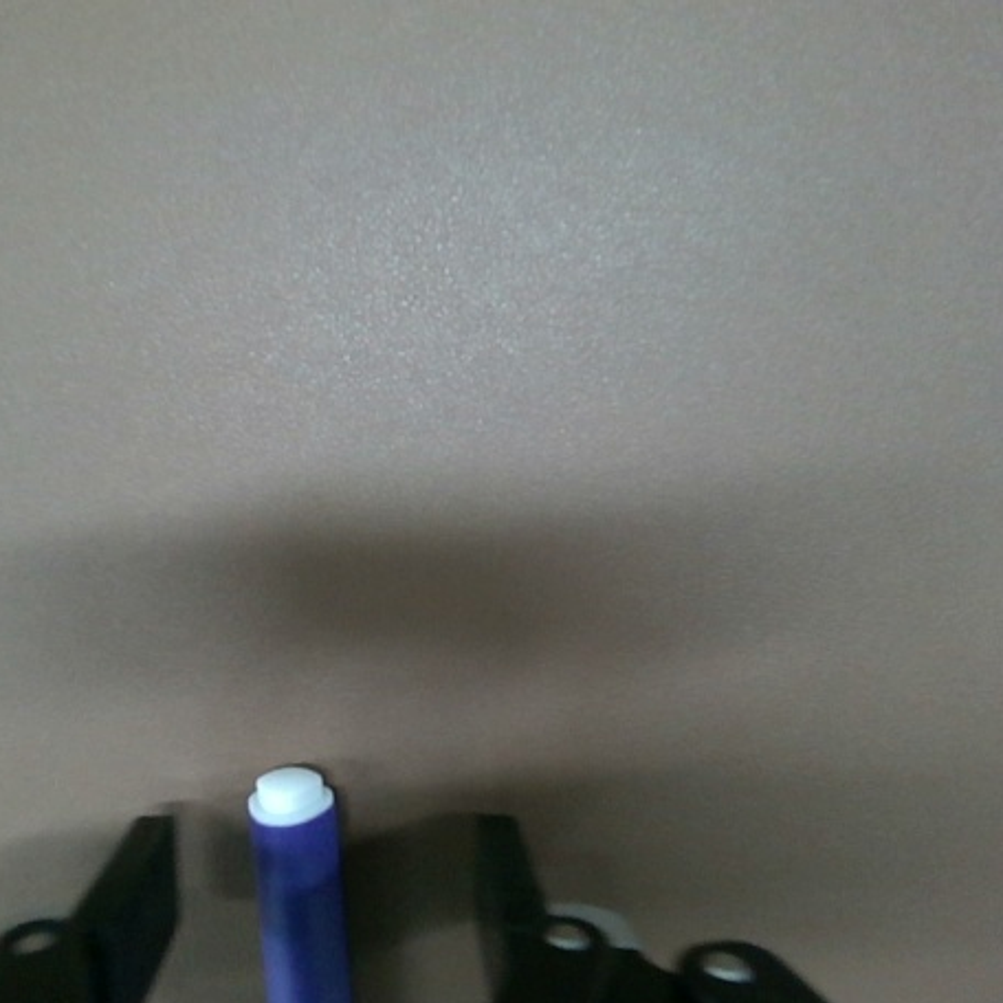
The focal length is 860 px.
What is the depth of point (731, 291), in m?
0.135
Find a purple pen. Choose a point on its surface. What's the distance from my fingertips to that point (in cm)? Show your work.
Where the fingertips would meet: pixel (322, 859), depth ≈ 16.4 cm
Purple pen: pixel (298, 905), depth ≈ 14.6 cm
Ahead = object depth − fingertip depth = 14.6 − 16.4 = -1.8 cm
Right of the fingertips ≈ -0.3 cm
Down from the fingertips ≈ 0.1 cm
Distance = √(ahead² + right² + down²) = √((-1.8)² + (-0.3)² + 0.1²) = 1.8 cm
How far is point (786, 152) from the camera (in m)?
0.131
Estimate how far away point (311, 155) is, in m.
0.137
